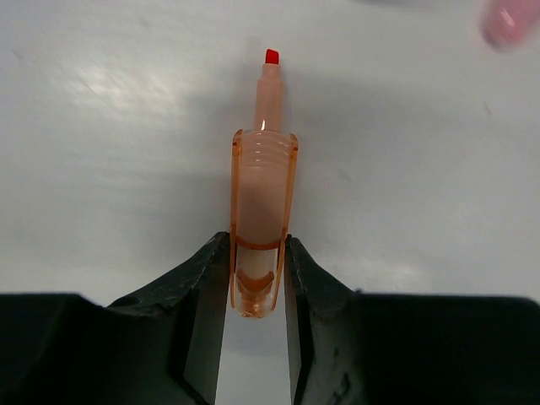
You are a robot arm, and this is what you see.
The camera sees pixel (426, 125) at a depth of 161 millimeters.
Along the camera's viewing axis, pixel (391, 129) is 159 millimeters out.
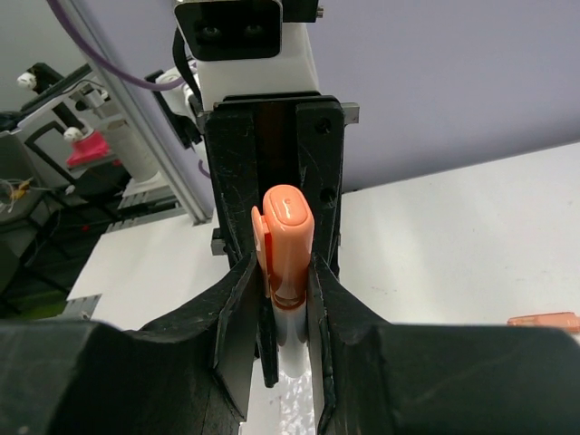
The camera sees pixel (193, 170) at a depth of 778 millimeters.
Along the camera's viewing axis, pixel (120, 137) is 994 millimeters out.
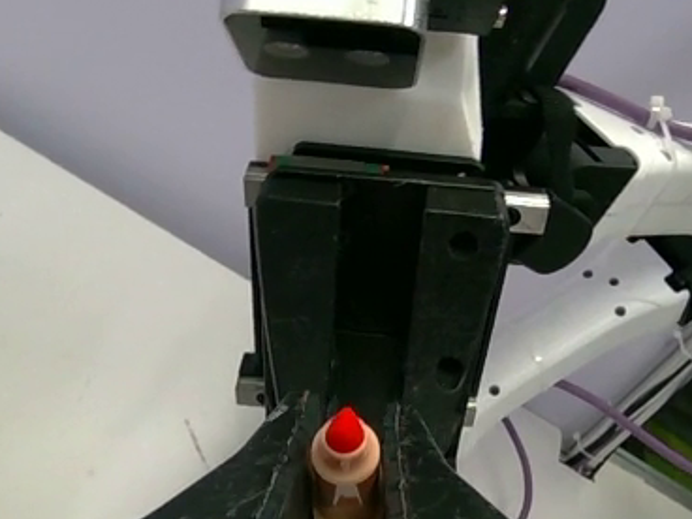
The camera sees pixel (252, 373) at a depth of 242 millimeters.
Along the camera's viewing axis, pixel (172, 126) is 761 millimeters out.
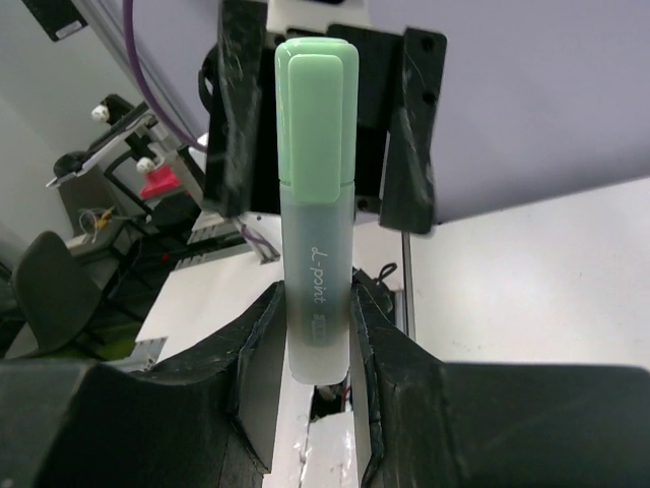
The camera sees pixel (543, 238) at a depth of 642 millimeters.
Along the camera's viewing axis, pixel (354, 120) is 121 millimeters out.
